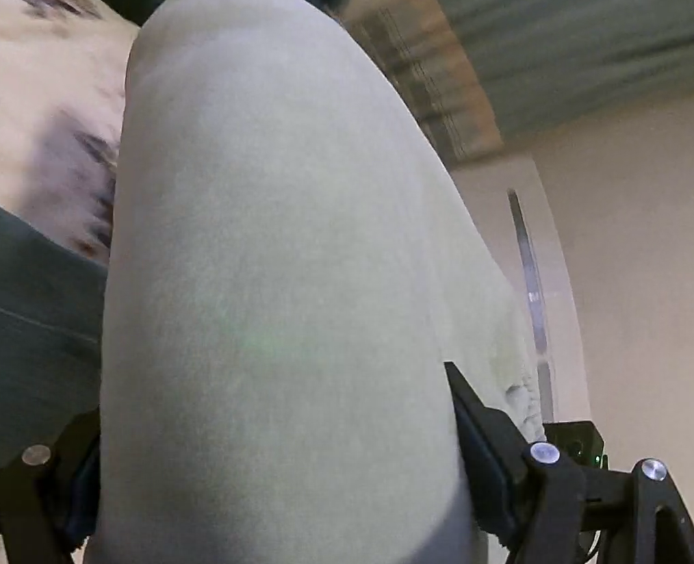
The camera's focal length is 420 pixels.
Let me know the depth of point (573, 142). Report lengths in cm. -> 169.0
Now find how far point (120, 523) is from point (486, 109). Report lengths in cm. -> 188.5
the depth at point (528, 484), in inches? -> 2.9
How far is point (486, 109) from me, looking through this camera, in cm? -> 164.7
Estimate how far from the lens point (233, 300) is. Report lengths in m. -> 0.076
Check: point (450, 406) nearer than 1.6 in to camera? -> No
